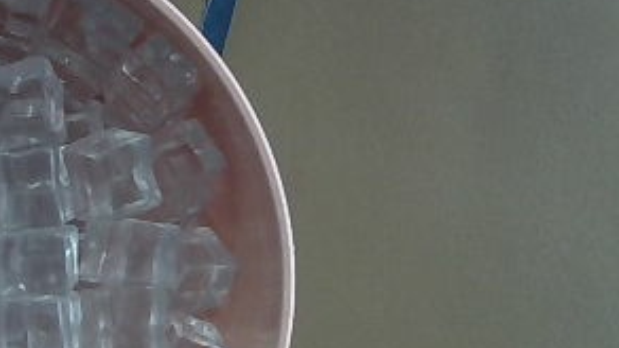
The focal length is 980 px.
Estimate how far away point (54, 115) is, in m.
0.300
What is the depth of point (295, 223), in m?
0.362
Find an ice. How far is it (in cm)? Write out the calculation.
Position in the image: (111, 172)
Edge pixels: (70, 181), (152, 167)
Size in the image = √((152 − 70)² + (181 − 167)²) = 83 px
Real size ≈ 2.5 cm
Depth = focal length × real size / size in the image = 980 × 2.5 / 83 = 29.5 cm
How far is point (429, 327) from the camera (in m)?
0.365
